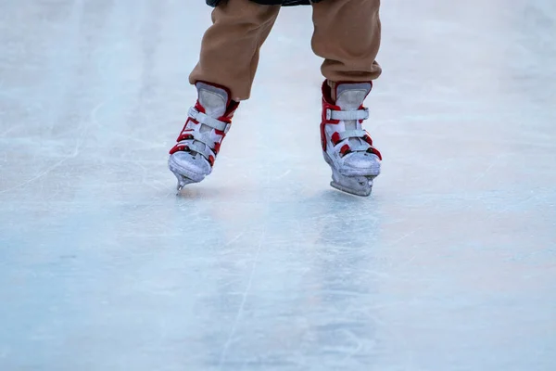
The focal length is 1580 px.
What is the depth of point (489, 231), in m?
2.833
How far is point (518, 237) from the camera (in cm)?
279.7
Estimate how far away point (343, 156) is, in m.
3.110
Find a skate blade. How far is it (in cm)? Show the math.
Pixel: (357, 189)
Opposite edges: (332, 186), (372, 187)
Size in the image = √((372 − 332)² + (187 − 186)²) = 40 px
True size ≈ 7.8 cm
Distance = focal length × true size / size in the image = 1580 × 7.8 / 40 = 308.1 cm
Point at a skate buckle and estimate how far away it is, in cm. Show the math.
Pixel: (347, 114)
Opposite edges: (326, 115), (368, 113)
Size in the image = √((368 − 326)² + (115 − 113)²) = 42 px
True size ≈ 8.3 cm
Distance = focal length × true size / size in the image = 1580 × 8.3 / 42 = 312.2 cm
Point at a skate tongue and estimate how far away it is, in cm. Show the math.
Pixel: (352, 102)
Opposite edges: (351, 144), (352, 83)
Size in the image = √((352 − 351)² + (144 − 83)²) = 61 px
True size ≈ 12.0 cm
Distance = focal length × true size / size in the image = 1580 × 12.0 / 61 = 310.8 cm
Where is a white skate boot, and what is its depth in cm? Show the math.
Pixel: (348, 138)
Opposite edges: (341, 83), (357, 195)
Size in the image = √((357 − 341)² + (195 − 83)²) = 113 px
True size ≈ 22.5 cm
Distance = focal length × true size / size in the image = 1580 × 22.5 / 113 = 314.6 cm
